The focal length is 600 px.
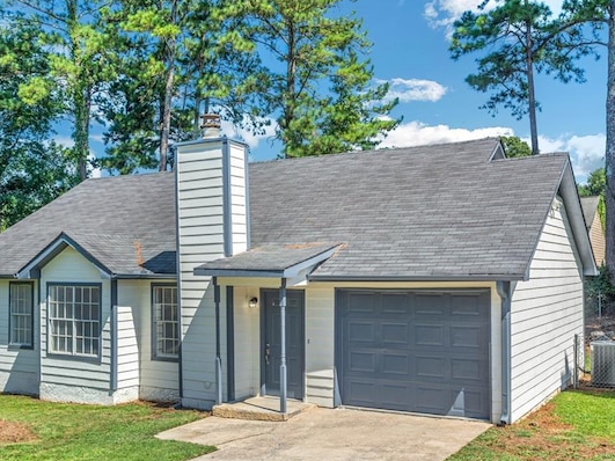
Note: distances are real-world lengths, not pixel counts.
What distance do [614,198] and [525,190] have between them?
45.7 ft

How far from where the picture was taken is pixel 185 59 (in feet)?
88.2

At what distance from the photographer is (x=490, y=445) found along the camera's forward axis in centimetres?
794

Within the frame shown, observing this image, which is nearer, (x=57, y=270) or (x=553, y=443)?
(x=553, y=443)

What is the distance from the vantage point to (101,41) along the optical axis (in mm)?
24629

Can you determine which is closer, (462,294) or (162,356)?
(462,294)

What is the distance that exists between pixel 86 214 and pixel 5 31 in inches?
542

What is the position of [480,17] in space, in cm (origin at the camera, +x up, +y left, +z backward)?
(968, -785, -2753)

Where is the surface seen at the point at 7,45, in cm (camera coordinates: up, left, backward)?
(762, 1236, -2423)

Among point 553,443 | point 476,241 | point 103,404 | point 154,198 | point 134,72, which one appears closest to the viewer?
point 553,443

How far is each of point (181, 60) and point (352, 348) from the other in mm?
20443

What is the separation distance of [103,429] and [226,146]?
516 cm

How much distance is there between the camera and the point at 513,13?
26415 mm

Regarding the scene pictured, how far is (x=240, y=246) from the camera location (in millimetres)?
11026

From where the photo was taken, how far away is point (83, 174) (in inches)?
1035

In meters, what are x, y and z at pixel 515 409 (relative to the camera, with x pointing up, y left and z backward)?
(-2.70, -3.14, -9.16)

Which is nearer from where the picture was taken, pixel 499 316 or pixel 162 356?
pixel 499 316

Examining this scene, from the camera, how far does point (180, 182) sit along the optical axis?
11.2 m

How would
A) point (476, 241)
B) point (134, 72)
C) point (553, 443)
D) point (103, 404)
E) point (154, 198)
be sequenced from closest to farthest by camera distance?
1. point (553, 443)
2. point (476, 241)
3. point (103, 404)
4. point (154, 198)
5. point (134, 72)

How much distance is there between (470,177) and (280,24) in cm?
1772

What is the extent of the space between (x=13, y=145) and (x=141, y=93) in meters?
6.06

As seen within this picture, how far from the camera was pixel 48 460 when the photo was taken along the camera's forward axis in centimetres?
766

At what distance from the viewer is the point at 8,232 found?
16.0 m
